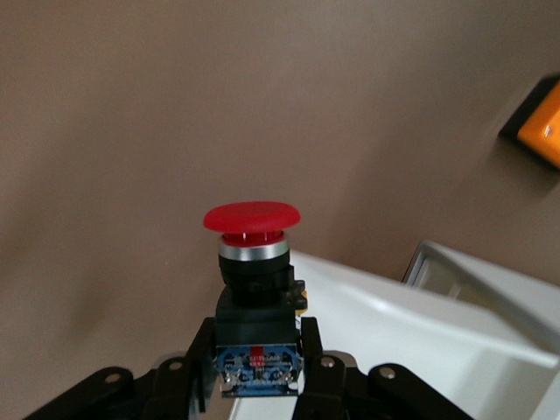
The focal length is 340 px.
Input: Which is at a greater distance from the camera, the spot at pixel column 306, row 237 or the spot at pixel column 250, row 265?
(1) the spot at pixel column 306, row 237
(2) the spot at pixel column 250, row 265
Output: 1
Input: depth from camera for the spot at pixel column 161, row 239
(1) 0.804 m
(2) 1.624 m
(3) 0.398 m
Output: 3
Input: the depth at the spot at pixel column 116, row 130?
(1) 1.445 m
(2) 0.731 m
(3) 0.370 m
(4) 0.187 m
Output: 3
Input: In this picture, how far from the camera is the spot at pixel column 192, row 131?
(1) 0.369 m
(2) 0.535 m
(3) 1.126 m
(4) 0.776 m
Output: 1
